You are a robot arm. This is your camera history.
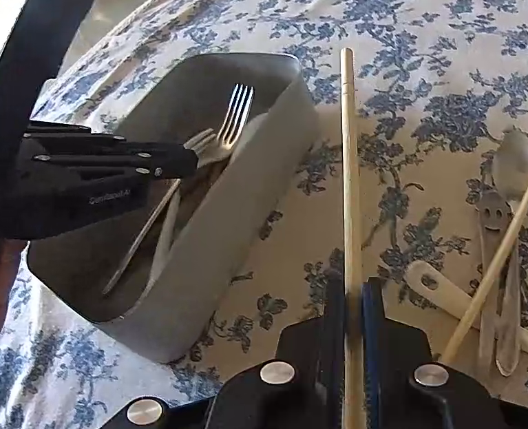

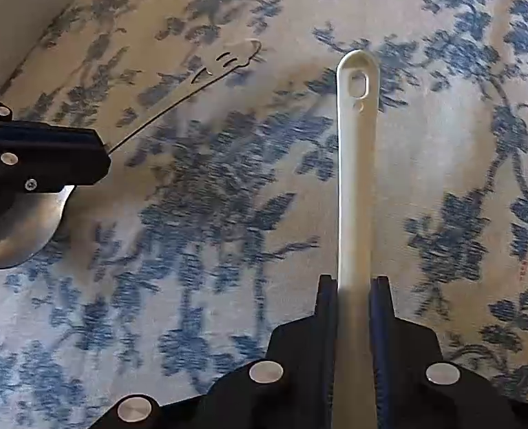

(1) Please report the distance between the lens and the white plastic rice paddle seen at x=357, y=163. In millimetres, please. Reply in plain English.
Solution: It's about 145 mm away.
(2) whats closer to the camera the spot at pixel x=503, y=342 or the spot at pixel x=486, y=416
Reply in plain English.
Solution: The spot at pixel x=486, y=416, it seems.
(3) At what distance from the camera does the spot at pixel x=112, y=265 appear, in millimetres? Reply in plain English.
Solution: Estimated at 167 mm.
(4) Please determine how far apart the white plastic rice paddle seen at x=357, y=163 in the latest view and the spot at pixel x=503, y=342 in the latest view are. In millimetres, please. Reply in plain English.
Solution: About 80 mm, straight-line.
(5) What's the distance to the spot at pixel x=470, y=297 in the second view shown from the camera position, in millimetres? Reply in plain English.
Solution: 129 mm from the camera.
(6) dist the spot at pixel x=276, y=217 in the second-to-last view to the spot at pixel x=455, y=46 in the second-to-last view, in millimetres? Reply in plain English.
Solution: It's about 213 mm.
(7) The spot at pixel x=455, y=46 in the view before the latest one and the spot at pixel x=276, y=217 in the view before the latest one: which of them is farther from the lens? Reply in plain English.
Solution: The spot at pixel x=455, y=46 in the view before the latest one is deeper.
